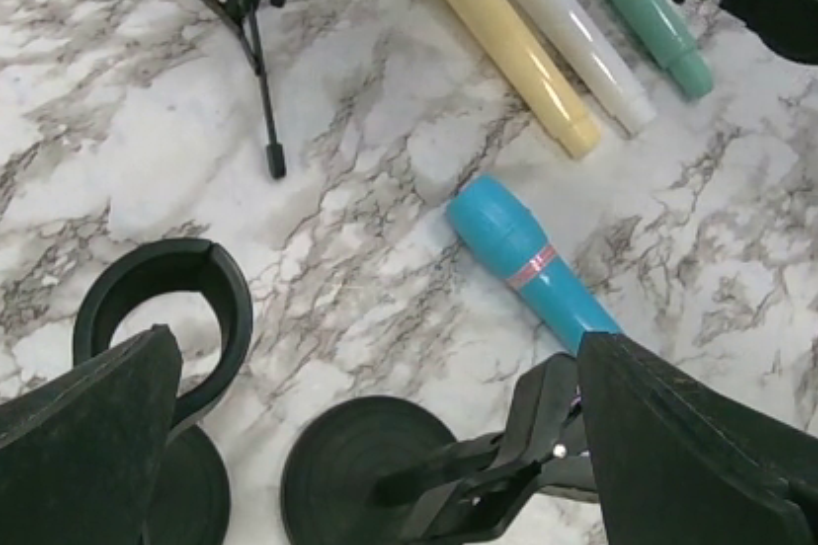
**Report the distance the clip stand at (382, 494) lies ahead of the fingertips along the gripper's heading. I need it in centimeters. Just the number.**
8.9

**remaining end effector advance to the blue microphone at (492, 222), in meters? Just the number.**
0.241

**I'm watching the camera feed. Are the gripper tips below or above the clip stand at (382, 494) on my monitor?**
above

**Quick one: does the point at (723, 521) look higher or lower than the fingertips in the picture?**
lower

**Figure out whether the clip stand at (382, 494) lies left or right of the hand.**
left

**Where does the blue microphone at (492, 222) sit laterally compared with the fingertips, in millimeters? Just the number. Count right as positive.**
+54

